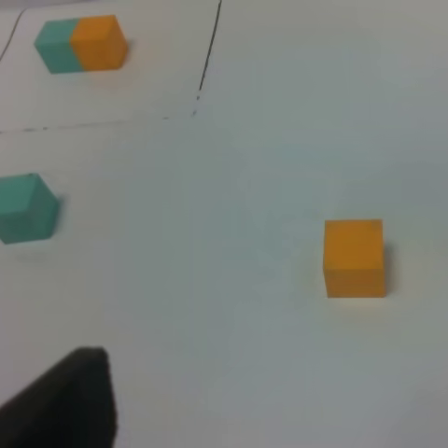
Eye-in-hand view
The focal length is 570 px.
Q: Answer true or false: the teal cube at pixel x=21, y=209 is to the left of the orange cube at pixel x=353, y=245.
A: True.
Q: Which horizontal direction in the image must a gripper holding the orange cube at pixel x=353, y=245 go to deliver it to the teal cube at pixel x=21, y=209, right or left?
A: Left.
